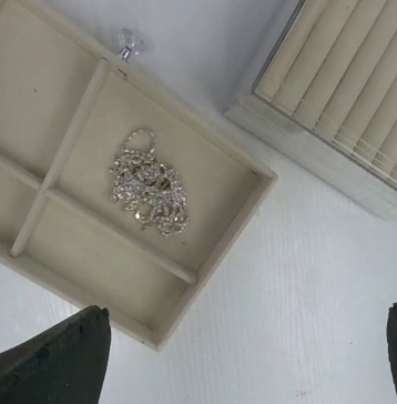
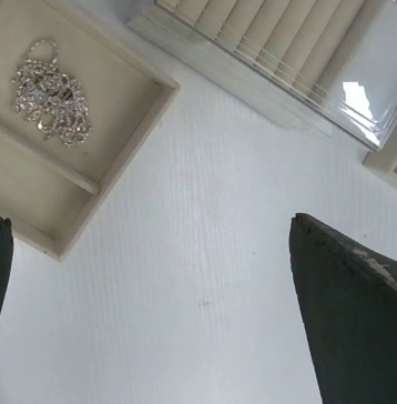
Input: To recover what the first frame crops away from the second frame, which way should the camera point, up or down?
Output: down
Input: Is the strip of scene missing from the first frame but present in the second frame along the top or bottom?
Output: bottom
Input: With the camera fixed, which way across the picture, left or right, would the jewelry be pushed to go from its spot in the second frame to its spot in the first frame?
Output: right
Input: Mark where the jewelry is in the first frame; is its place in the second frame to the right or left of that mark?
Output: left
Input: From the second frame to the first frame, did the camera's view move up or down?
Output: up
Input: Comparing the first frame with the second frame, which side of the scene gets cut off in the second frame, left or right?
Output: left
